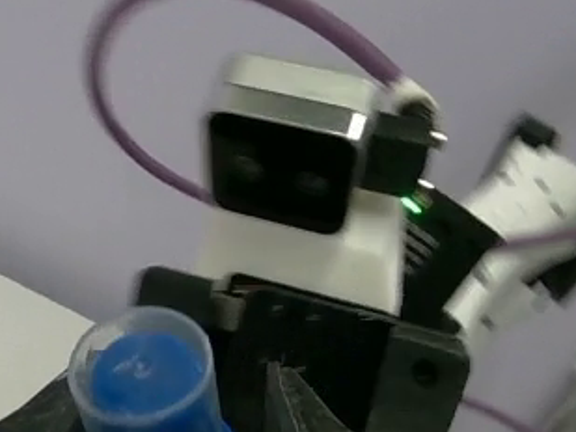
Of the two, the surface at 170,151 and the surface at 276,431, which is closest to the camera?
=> The surface at 276,431 is nearer the lens.
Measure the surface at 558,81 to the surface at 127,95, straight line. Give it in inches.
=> That's roughly 15.8 in.
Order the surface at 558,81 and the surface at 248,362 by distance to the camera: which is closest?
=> The surface at 248,362 is closest.
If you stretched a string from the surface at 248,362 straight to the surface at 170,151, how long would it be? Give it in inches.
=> roughly 22.8 in
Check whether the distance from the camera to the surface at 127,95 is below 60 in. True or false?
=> True.
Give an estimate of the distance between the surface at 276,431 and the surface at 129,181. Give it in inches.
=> Roughly 27.0 in in a straight line.
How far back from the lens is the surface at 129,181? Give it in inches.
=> 30.3 in from the camera.
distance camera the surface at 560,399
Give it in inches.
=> I'd say 30.4 in.
